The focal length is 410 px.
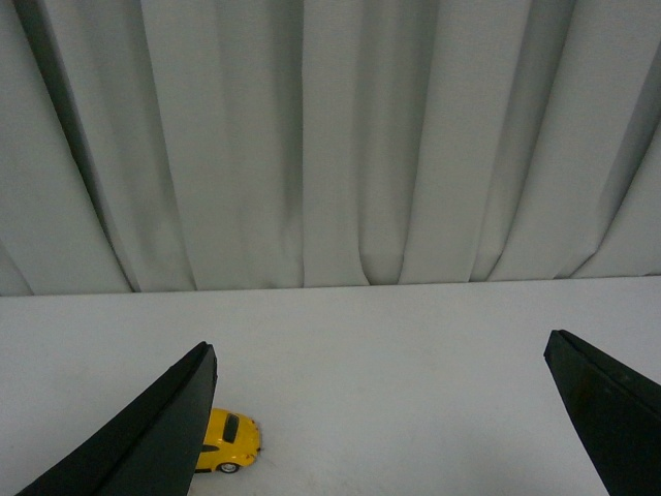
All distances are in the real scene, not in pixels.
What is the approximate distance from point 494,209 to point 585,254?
0.15 m

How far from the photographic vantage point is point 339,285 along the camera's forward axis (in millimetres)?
545

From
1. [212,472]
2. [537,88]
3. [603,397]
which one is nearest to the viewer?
[603,397]

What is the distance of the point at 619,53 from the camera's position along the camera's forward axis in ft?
1.20

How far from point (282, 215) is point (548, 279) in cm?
36.7

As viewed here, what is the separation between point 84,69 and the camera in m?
0.38

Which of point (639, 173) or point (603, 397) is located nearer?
point (603, 397)

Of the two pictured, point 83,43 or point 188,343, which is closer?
point 83,43

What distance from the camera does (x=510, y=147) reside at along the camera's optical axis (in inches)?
17.35

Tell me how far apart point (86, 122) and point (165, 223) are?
134 mm

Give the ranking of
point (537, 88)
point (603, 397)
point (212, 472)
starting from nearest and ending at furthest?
point (603, 397) → point (212, 472) → point (537, 88)

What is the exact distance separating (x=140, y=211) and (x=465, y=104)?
0.37m

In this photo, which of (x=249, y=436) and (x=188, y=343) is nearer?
(x=249, y=436)

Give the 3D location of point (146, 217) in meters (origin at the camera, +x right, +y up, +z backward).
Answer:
(-0.214, 0.041, -0.475)

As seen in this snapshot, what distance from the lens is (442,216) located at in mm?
472

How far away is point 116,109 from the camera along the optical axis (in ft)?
1.31

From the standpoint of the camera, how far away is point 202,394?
90 mm

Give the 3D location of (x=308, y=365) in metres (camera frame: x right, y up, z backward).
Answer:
(-0.024, -0.119, -0.434)

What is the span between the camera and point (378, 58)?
1.264ft

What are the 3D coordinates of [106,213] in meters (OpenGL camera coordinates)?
(-0.258, 0.046, -0.471)

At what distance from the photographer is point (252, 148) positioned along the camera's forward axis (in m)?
0.43

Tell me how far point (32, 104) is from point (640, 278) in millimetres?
751

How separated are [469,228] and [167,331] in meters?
0.37
